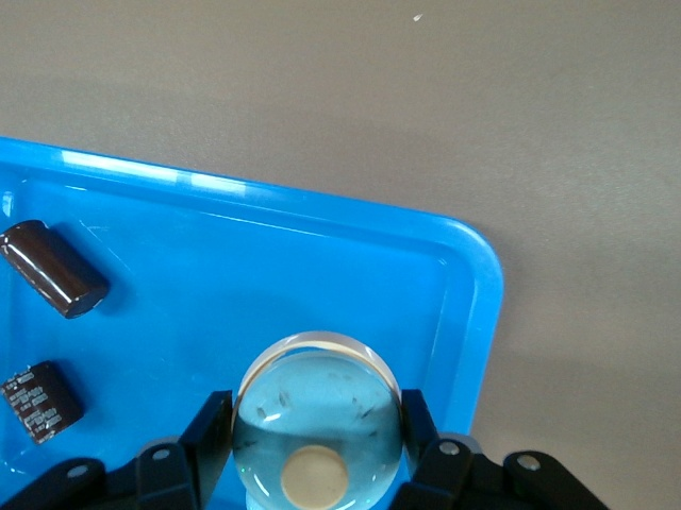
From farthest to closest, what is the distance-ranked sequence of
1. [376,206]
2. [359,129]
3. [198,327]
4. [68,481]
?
1. [198,327]
2. [359,129]
3. [376,206]
4. [68,481]

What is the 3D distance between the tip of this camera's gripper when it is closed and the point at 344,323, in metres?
0.085

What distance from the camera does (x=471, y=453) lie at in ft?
0.362

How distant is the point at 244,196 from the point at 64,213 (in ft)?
0.456

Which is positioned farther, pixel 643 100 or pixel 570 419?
pixel 570 419

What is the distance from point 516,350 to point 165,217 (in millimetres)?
224

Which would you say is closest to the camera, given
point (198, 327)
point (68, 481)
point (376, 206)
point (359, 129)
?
point (68, 481)

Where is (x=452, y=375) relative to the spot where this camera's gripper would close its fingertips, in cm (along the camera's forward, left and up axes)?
(5.2, -6.8, -0.3)

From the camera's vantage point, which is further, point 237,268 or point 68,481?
point 237,268

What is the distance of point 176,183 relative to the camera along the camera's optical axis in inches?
8.59

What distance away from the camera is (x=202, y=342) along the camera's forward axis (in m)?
0.262

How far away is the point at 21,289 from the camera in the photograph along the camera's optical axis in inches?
10.94

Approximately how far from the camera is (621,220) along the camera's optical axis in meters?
0.218

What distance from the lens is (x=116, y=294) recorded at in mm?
268

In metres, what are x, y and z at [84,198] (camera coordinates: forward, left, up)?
(0.261, 0.165, 0.037)

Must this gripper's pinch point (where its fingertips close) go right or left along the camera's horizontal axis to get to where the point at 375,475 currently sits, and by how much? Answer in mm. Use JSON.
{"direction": "right", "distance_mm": 21}

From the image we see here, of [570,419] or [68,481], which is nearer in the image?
[68,481]

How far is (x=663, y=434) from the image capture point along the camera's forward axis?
229mm

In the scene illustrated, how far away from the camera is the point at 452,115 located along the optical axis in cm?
22.4

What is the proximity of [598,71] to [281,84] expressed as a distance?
0.169 meters

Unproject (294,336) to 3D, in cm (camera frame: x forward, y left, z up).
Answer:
(15.7, 1.9, -3.0)

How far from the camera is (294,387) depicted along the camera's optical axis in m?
0.129

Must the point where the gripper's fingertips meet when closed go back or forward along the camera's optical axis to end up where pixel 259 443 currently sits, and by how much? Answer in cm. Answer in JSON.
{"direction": "back", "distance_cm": 3.8}

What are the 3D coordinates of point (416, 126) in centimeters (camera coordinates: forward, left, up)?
(22.8, -4.1, 7.2)

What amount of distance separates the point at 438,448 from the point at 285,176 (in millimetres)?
176

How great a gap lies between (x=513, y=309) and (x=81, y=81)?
0.973ft

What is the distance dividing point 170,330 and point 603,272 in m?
0.260
